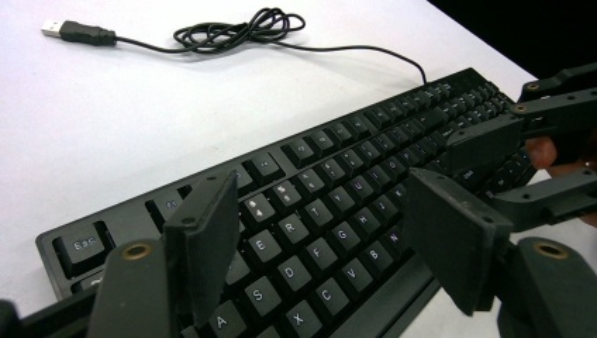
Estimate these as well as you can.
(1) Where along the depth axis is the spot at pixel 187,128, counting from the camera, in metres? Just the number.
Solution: 0.208
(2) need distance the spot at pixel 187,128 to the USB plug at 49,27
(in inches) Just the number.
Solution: 5.1
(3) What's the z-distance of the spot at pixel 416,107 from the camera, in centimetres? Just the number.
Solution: 27.1
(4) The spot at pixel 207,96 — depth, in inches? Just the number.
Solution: 9.2
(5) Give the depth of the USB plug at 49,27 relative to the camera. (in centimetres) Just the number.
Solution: 22.1
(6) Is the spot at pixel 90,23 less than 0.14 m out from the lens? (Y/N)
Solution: N
